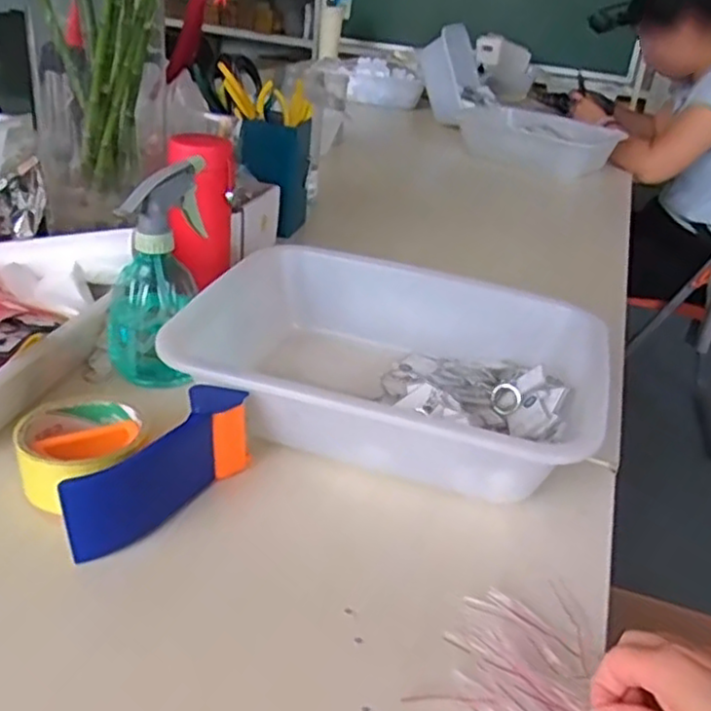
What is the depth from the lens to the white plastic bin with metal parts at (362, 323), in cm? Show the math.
Opposite edges: (158, 331), (604, 437)
Actual size across the view ≈ 38.7 cm
Apparent size = √((604 − 158)² + (437 − 331)²) = 458 px
Focal length ≈ 710 px
Distance = focal length × actual size / apparent size = 710 × 38.7 / 458 = 60.0 cm
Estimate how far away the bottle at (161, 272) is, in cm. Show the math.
Opposite edges: (171, 164), (151, 388)
Actual size across the view ≈ 19.1 cm
Apparent size = √((171 − 151)² + (388 − 164)²) = 225 px
Distance = focal length × actual size / apparent size = 710 × 19.1 / 225 = 60.3 cm
